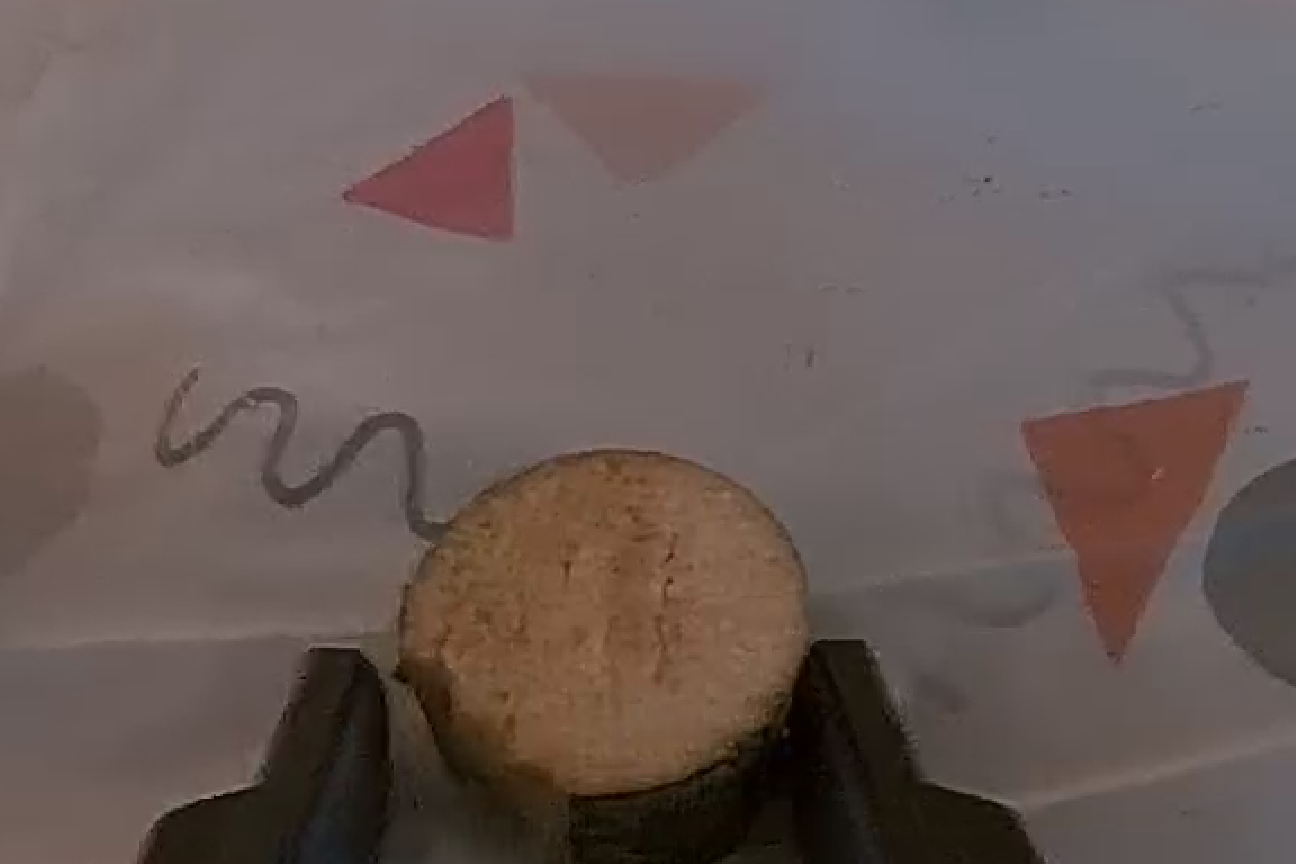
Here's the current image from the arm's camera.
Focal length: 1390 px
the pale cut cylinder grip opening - 3.4 centimetres
